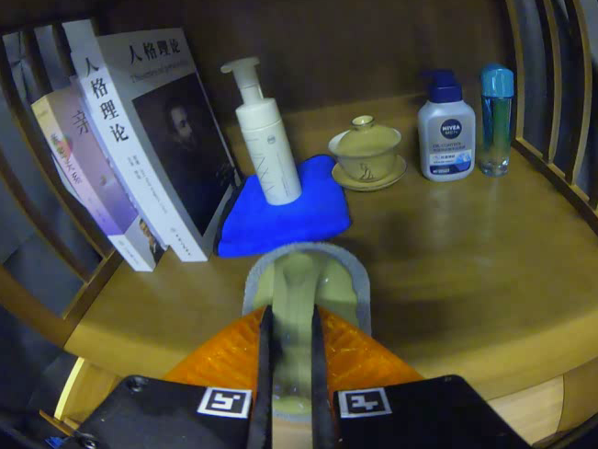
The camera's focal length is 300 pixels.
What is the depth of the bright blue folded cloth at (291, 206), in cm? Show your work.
Real size ≈ 13.5 cm
Edge pixels: (221, 229), (342, 191)
Size in pixels = √((342 − 221)² + (229 − 191)²) = 127 px
Distance = focal length × real size / size in pixels = 300 × 13.5 / 127 = 31.9 cm
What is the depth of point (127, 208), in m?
0.282
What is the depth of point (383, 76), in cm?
34.0
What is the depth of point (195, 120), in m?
0.330
